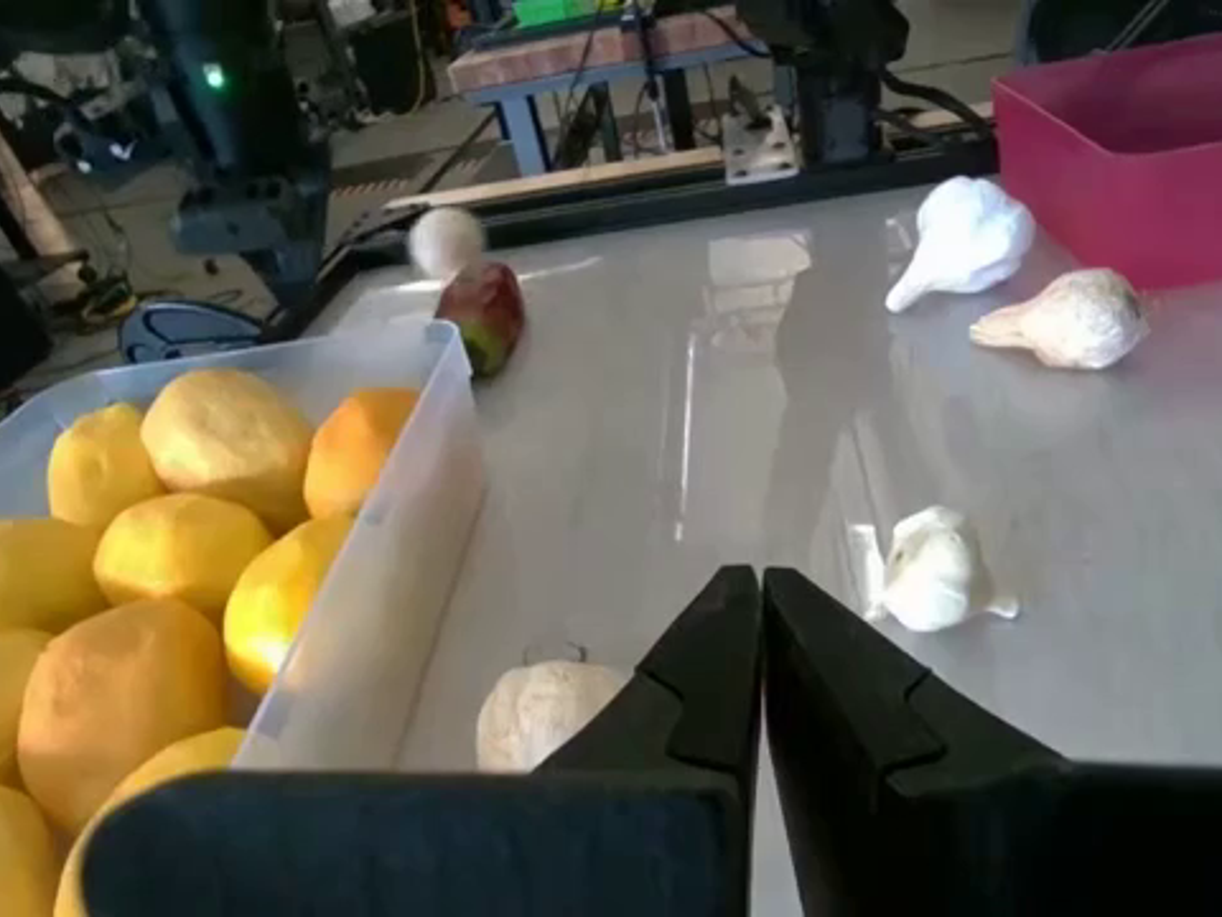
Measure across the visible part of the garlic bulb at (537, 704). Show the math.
Physical span ≈ 3.5 cm
Opposite edges: (477, 757), (586, 662)
Apparent span = √((586 - 477)² + (757 - 662)²) = 145 px
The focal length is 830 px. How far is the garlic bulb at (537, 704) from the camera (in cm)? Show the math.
Distance from the camera = focal length · physical span / apparent span = 830 · 3.5 / 145 = 20.0 cm
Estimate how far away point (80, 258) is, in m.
3.434
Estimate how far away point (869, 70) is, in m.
0.518
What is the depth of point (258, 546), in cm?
28.6
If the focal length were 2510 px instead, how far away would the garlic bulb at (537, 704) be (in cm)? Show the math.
Distance from the camera = focal length · physical span / apparent span = 2510 · 3.5 / 145 = 60.6 cm
